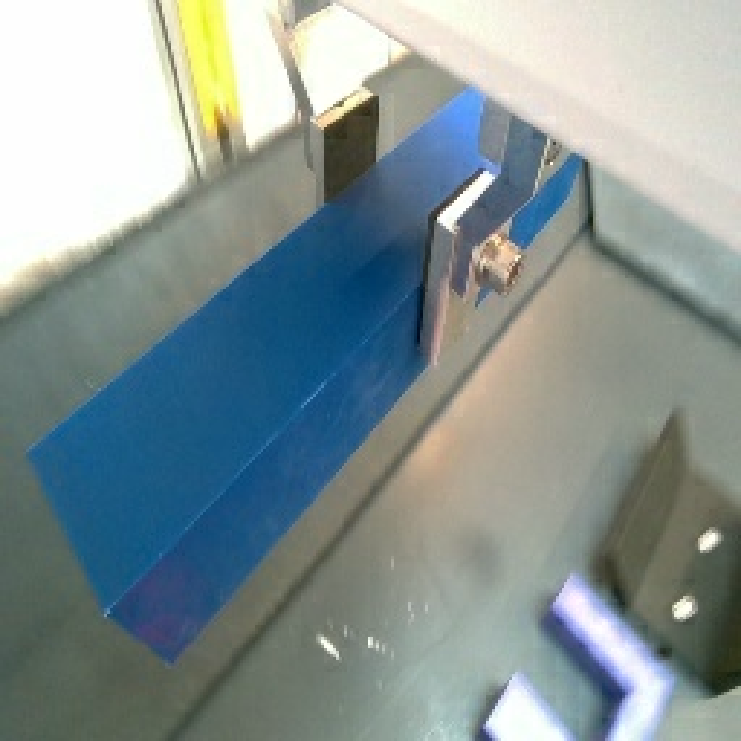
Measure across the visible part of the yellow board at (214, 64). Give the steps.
Physical size ≈ 2.8 cm
Endpoints: (191, 69), (231, 62)
Apparent size = √((231 − 191)² + (69 − 62)²) = 41 px
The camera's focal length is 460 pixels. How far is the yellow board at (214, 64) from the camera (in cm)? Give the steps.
Distance from the camera = focal length × physical size ÷ apparent size = 460 × 2.8 ÷ 41 = 31.4 cm
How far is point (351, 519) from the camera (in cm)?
34.3
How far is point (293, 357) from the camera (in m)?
0.121
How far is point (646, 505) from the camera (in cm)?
32.1
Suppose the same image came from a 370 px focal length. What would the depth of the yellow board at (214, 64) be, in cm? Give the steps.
Distance from the camera = focal length × physical size ÷ apparent size = 370 × 2.8 ÷ 41 = 25.3 cm
